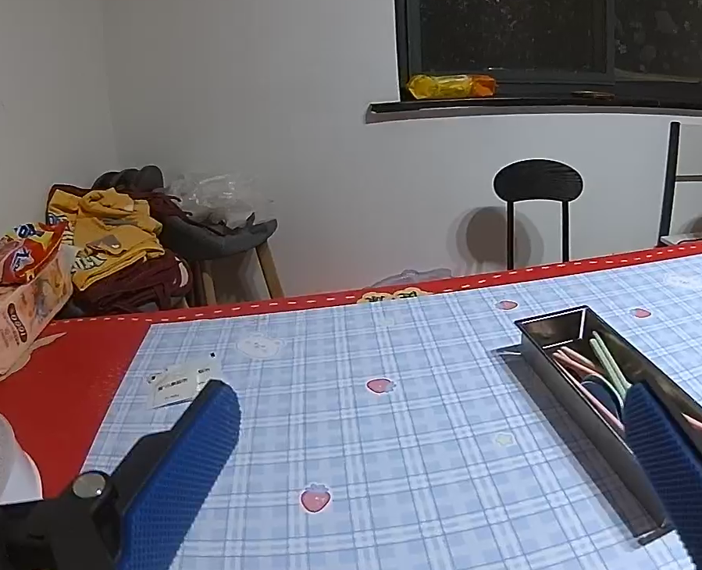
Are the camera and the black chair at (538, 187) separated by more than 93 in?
No.

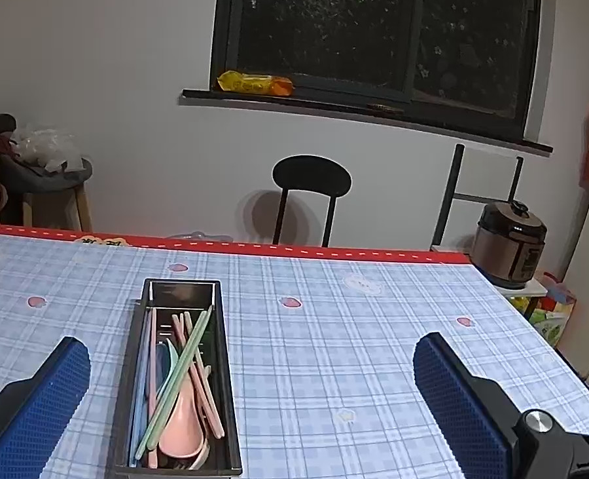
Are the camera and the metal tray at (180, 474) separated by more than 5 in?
Yes.

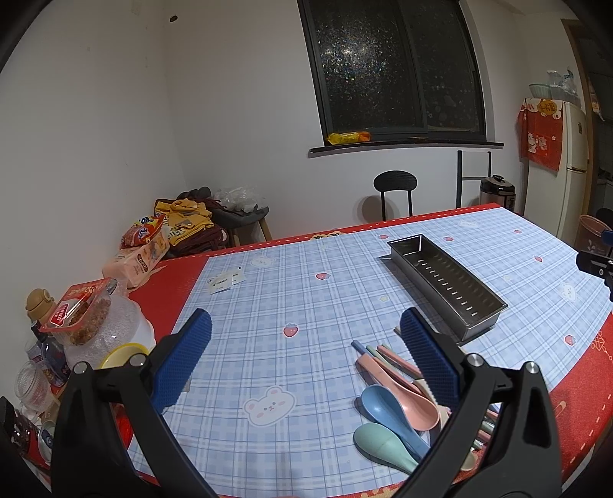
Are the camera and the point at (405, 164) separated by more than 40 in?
Yes.

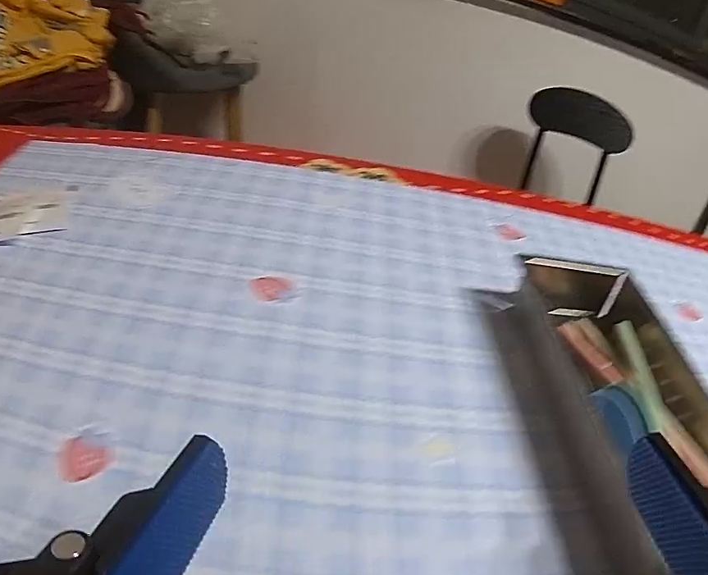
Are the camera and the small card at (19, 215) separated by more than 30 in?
No.

